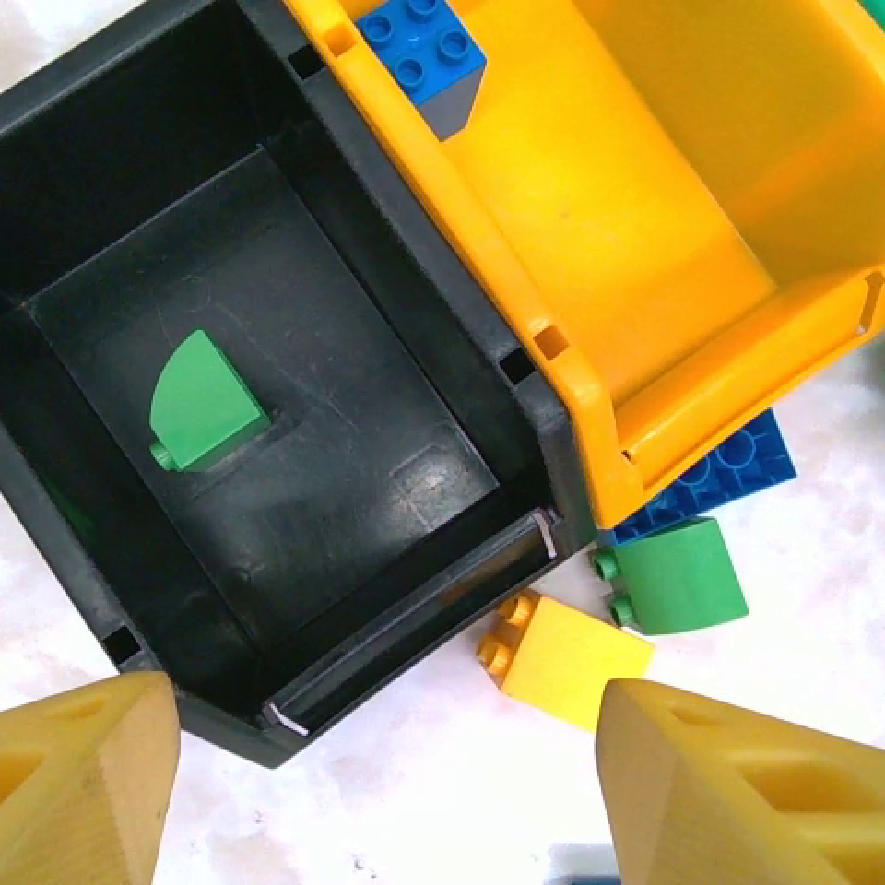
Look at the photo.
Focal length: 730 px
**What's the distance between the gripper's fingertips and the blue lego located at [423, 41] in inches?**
7.7

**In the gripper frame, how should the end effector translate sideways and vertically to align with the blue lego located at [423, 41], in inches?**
right 0.4; up 3.4

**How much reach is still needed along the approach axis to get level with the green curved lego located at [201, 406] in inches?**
5.0

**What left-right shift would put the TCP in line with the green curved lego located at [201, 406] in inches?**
left 2.2

